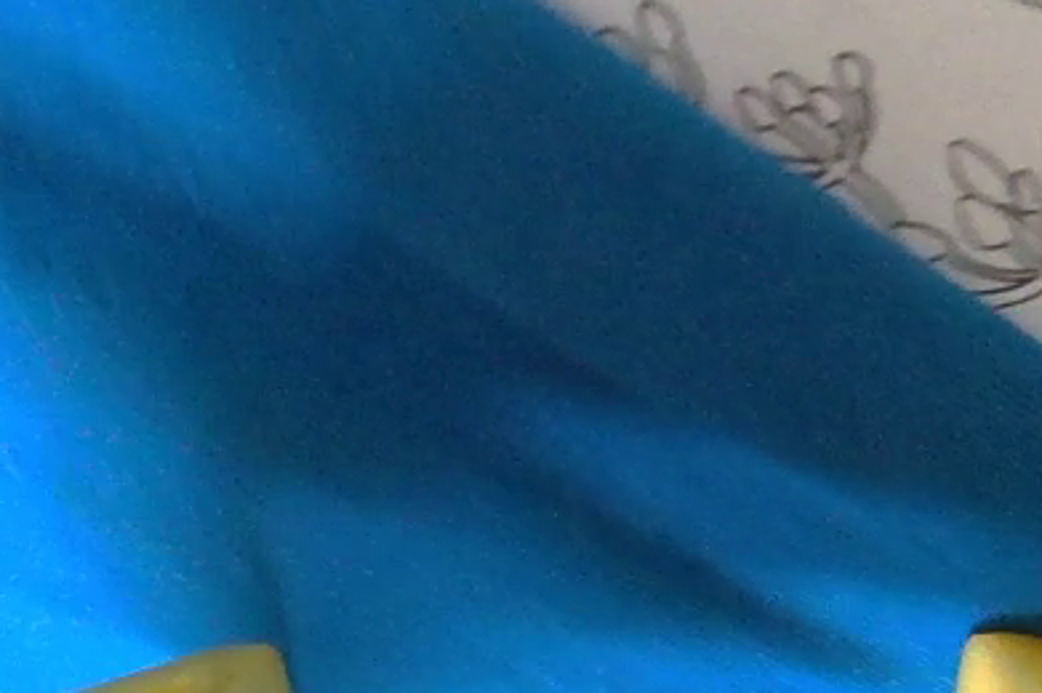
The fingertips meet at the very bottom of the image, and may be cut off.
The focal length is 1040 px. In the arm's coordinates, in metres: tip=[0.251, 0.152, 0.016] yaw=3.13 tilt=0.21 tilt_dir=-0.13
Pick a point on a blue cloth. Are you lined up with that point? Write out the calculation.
Blue cloth: pixel (238, 278)
Going straight down, the gripper lands at: (638, 650)
Gap right in the image ≈ -0.033 m
Gap up in the image ≈ 0.037 m
Image right, in the arm's axes = (cos(yaw), sin(yaw)) = (cos(3.13), sin(3.13)) = (-1.000, 0.012)
Image up, in the arm's axes = (-sin(yaw), cos(yaw)) = (-0.012, -1.000)
Move = gap right × image right + gap up × image up = -0.033 × (-1.000, 0.012) + 0.037 × (-0.012, -1.000) = (0.033, -0.037) m
Goal = tip + move = (0.251, 0.152) + (0.033, -0.037) = (0.284, 0.115) m
Length of the move = √(0.033² + (-0.037)²) = 0.050 m
Lined up (within 0.02 m)? 0.050 ≥ 0.02, so no
